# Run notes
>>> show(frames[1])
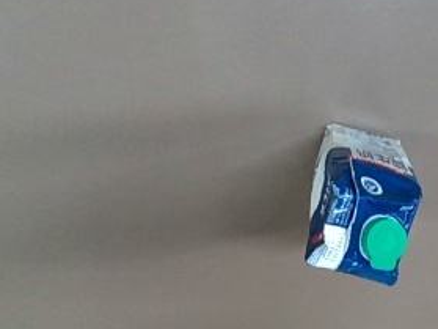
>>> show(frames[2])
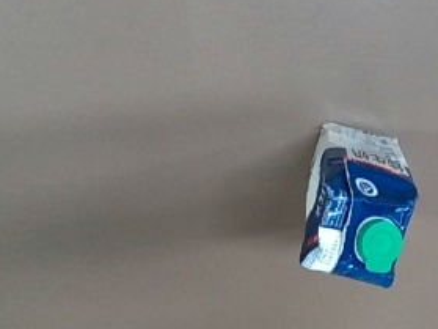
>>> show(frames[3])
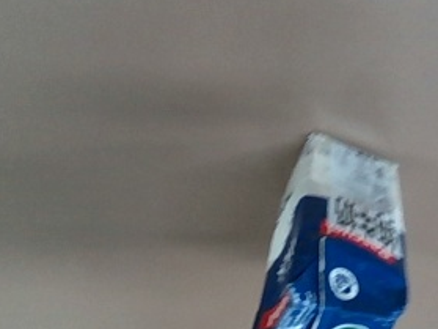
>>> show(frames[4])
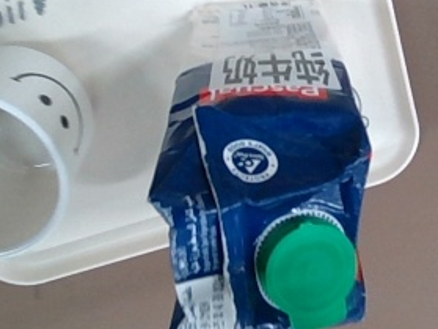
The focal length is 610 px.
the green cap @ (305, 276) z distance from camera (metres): 0.18
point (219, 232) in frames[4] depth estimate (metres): 0.18
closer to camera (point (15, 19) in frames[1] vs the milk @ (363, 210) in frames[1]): milk @ (363, 210) in frames[1]
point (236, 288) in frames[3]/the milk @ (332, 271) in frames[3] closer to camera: milk @ (332, 271) in frames[3]
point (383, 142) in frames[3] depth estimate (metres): 0.48
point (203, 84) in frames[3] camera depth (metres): 0.48
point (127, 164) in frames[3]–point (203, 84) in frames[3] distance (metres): 0.10
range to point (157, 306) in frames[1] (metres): 0.67
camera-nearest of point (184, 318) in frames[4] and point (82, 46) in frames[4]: point (184, 318) in frames[4]
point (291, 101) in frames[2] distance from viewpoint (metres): 0.59
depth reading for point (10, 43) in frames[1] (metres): 0.63
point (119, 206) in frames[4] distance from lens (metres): 0.42
